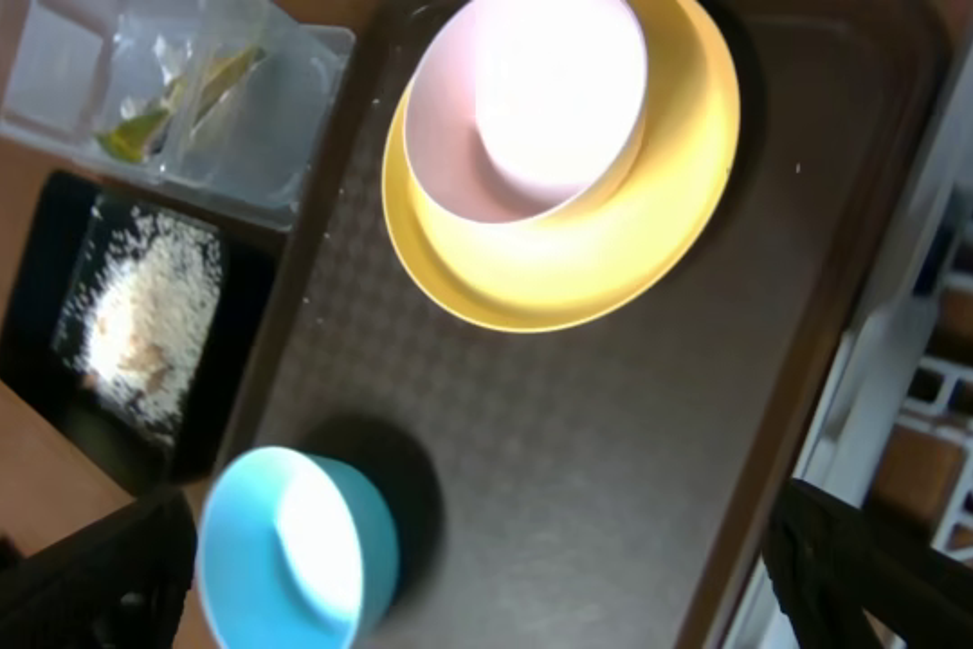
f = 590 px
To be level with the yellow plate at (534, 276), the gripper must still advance 20.8 centimeters.
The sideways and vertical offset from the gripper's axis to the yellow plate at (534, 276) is 3.1 centimeters right and 3.1 centimeters down.
